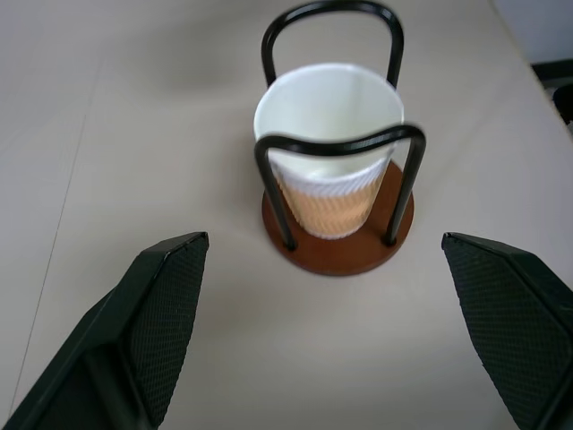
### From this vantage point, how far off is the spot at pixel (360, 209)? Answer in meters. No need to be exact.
Maybe 0.20m.

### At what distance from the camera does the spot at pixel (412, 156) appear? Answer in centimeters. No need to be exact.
That's 17cm.

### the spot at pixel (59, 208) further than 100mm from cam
yes

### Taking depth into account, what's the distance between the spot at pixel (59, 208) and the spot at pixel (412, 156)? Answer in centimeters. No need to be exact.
That's roughly 28cm.

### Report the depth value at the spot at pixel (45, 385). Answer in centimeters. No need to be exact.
About 5cm.

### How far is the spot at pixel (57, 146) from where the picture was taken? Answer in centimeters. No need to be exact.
I'd estimate 32cm.

